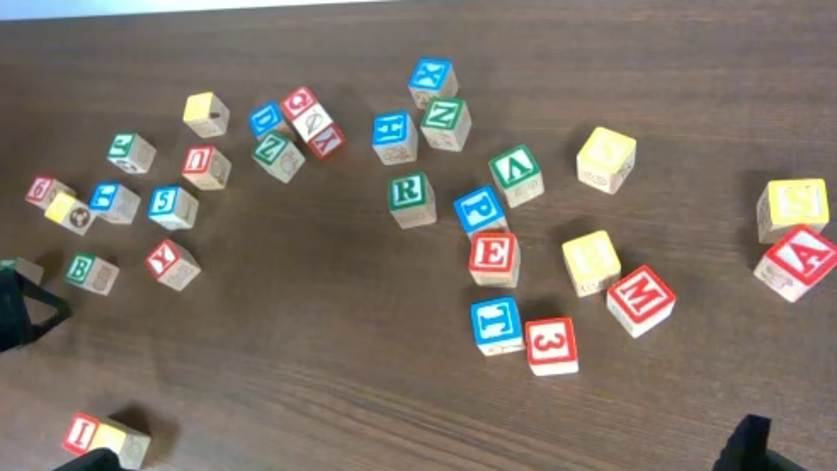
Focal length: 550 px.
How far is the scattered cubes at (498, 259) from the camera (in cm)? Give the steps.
Real size: about 3.5 cm
Endpoints: (470, 257), (519, 261)
Apparent size = sqrt((519 - 470)^2 + (261 - 257)^2) = 49 px
Depth = focal length * real size / apparent size = 550 * 3.5 / 49 = 39.3 cm
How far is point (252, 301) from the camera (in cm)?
48.4
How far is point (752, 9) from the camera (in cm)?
43.0
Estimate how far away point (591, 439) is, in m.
0.356
